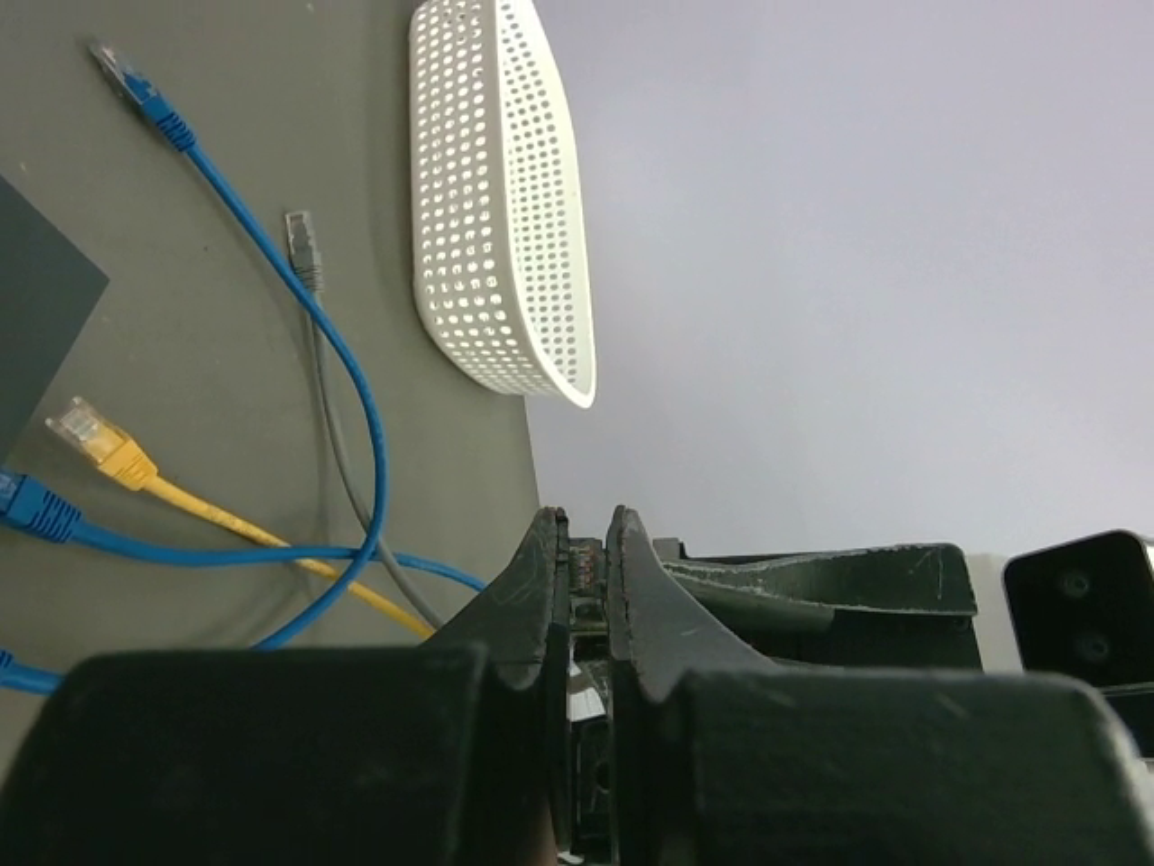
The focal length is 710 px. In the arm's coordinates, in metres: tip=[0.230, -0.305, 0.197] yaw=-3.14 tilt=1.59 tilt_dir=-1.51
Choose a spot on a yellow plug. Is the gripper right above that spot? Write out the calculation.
Yellow plug: at (114, 451)
Spot straight below the gripper: left of the image
Error right in the image ~ 0.007 m
Error up in the image ~ 0.064 m
Image right, in the arm's axes = (cos(yaw), sin(yaw)) = (cos(-3.14), sin(-3.14)) = (-1.000, -0.002)
Image up, in the arm's axes = (-sin(yaw), cos(yaw)) = (0.002, -1.000)
Move = error right * image right + error up * image up = 0.007 * (-1.000, -0.002) + 0.064 * (0.002, -1.000) = (-0.007, -0.064) m
Goal = tip + move = (0.230, -0.305) + (-0.007, -0.064) = (0.223, -0.369) m
Length of the move = sqrt((-0.007)**2 + (-0.064)**2) = 0.064 m
Lined up (within 0.02 m)? 0.064 >= 0.02, so no
